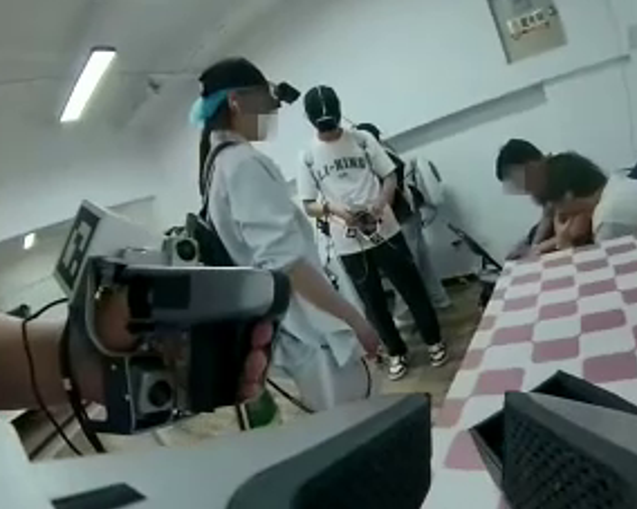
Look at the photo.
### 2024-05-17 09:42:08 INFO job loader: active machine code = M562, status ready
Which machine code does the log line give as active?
The active machine code is M562.

### What's the range from the camera to the point at x=586, y=391?
About 258 mm

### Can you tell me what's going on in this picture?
Several people are in a white-walled room, some standing with caps and gear and others leaning at a checkered table, while a hand in the foreground holds a bulky grey and black device.

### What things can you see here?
People, caps, a handheld device, a checkered tablecloth, a ceiling light, dark gripper tips

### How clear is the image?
It is rather soft and grainy, with some faces blurred out.

